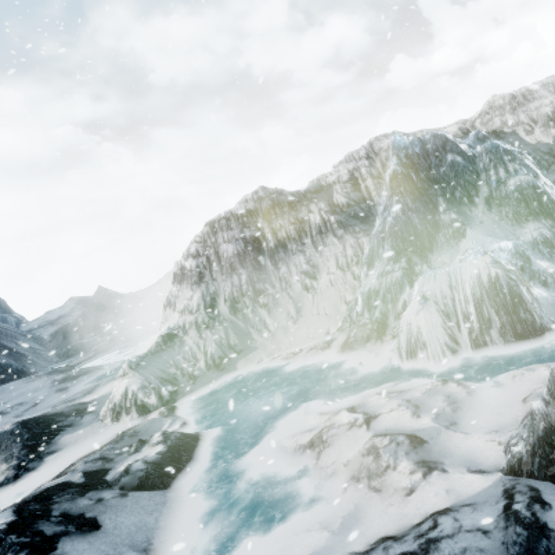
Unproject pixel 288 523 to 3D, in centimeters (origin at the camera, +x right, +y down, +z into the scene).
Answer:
(19, 292, 576)

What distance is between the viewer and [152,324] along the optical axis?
1290 inches

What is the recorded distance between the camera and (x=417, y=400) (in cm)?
677

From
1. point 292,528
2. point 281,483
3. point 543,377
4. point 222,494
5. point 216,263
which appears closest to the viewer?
point 292,528

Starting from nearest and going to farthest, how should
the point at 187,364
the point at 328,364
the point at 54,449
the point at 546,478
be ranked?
the point at 546,478 < the point at 328,364 < the point at 54,449 < the point at 187,364

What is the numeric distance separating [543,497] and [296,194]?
14755mm

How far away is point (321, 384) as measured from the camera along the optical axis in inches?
391

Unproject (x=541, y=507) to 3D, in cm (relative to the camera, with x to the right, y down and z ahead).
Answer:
(229, 197, 382)

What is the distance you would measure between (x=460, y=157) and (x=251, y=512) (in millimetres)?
12322

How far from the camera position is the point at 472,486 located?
15.2 ft

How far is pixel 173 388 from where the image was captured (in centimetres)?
1265

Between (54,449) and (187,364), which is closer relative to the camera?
(54,449)

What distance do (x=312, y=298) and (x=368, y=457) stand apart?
904cm

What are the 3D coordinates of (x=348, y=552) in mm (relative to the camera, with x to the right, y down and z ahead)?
(731, 2666, 4655)

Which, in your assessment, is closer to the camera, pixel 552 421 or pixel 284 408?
pixel 552 421

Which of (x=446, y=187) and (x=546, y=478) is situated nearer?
(x=546, y=478)

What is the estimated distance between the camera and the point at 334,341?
38.4 feet

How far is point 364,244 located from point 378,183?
3.69 m

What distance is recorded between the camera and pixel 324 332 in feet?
43.0

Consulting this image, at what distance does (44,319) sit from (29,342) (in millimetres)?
30024

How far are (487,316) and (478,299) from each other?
0.38m

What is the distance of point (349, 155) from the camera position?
19180 millimetres

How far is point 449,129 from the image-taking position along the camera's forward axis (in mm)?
18204
